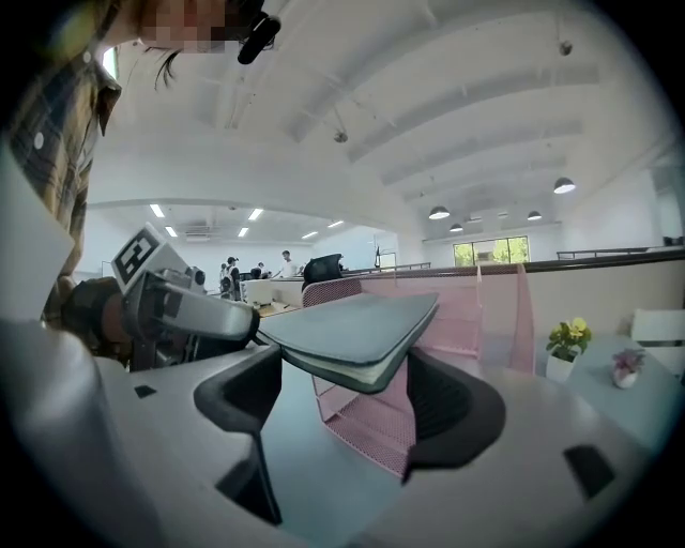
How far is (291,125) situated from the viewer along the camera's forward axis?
2232 mm

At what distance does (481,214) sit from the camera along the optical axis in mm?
4433

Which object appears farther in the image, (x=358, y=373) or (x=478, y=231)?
(x=478, y=231)

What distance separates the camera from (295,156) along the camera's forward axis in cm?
293.6

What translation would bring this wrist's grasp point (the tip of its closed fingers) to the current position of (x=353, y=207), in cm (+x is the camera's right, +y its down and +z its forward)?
(29.7, -177.3, 408.6)

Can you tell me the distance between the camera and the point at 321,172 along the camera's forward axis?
3.374 meters

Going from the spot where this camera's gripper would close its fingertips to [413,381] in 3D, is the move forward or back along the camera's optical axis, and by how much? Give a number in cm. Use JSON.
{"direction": "back", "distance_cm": 4.0}

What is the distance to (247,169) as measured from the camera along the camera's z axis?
8.623ft

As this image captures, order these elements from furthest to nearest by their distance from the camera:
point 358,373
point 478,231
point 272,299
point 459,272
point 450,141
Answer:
point 478,231 > point 450,141 > point 272,299 > point 459,272 > point 358,373

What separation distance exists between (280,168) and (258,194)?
71.6 cm

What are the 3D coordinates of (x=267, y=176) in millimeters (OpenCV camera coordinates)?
(-1569, -1954, 2879)

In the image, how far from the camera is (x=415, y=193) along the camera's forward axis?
4.410m

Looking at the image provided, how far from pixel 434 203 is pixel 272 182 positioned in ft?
15.657

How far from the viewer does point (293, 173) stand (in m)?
3.113

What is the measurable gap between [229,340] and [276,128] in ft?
11.609

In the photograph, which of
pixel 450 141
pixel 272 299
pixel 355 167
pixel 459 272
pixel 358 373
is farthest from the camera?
pixel 355 167

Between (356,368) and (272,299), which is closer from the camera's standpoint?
(356,368)

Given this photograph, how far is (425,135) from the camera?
8.242 feet

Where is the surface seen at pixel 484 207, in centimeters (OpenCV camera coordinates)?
(465.4, -209.2, 410.7)

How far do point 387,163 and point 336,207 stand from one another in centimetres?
170.6

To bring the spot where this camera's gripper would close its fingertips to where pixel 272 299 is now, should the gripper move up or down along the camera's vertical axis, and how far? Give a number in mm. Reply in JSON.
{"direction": "down", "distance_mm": 283}

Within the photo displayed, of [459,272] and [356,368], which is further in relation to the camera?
[459,272]

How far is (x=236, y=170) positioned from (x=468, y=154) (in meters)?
5.026

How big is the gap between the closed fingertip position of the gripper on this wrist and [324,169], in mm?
4062

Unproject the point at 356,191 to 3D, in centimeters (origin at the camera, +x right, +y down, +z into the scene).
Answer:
(36.8, -210.3, 400.3)

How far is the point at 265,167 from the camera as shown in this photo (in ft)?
9.134

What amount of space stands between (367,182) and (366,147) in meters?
1.069
